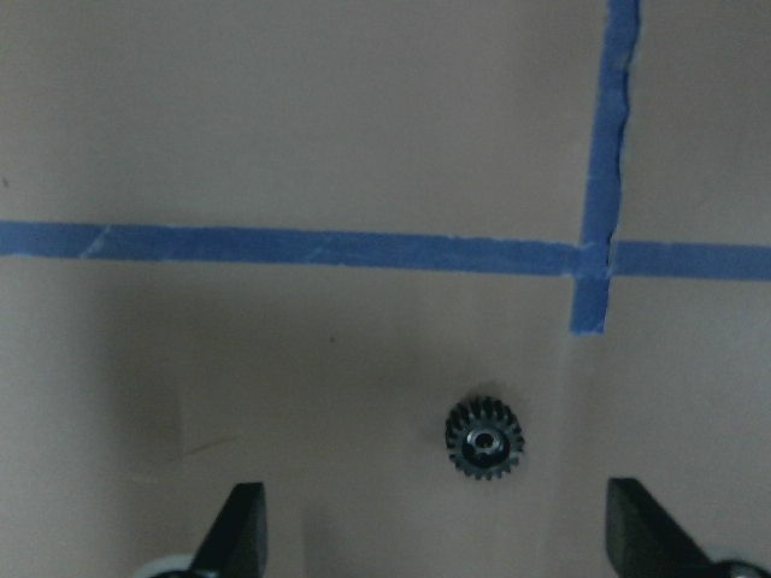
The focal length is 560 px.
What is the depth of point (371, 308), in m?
0.160
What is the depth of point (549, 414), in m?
0.166
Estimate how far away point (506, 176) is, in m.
0.152
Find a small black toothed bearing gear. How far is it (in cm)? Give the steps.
Pixel: (486, 442)
Edge pixels: (474, 400), (493, 476)
Span in pixels = sqrt((493 - 474)**2 + (476 - 400)**2) = 78 px
Physical span ~ 2.2 cm
Distance from the camera = focal length * physical span / span in pixels = 560 * 2.2 / 78 = 15.8 cm
